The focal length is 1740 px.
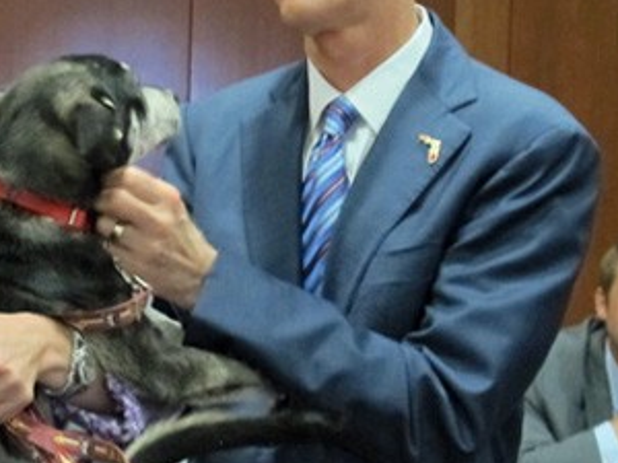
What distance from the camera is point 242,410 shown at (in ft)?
6.51

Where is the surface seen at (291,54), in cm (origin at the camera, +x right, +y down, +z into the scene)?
(-6, -56, 549)

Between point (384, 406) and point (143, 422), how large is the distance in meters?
0.32

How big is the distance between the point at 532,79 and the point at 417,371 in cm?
383

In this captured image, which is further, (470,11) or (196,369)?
(470,11)

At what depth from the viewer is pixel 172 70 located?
17.8ft

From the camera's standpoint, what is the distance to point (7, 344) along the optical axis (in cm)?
181

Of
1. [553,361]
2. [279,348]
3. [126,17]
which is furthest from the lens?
[126,17]

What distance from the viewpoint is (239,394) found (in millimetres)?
1995

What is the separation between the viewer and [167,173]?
227 cm

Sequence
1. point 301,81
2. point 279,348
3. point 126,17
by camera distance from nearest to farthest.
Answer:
point 279,348 < point 301,81 < point 126,17

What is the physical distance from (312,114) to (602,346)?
2471 millimetres

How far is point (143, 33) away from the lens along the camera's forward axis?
5.39 meters

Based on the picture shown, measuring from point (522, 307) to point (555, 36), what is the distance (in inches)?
149

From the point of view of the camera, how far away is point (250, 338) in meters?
1.84

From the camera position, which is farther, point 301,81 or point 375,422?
point 301,81

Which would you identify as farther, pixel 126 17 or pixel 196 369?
pixel 126 17

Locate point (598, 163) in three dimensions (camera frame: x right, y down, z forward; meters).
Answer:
(0.34, -0.08, 2.05)

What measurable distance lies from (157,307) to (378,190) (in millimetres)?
366

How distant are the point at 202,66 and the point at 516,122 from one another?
3.49 meters

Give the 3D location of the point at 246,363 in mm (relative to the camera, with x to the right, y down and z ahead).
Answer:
(-70, 147, 1937)

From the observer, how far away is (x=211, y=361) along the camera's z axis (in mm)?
2021

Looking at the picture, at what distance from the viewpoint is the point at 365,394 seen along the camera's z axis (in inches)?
72.5
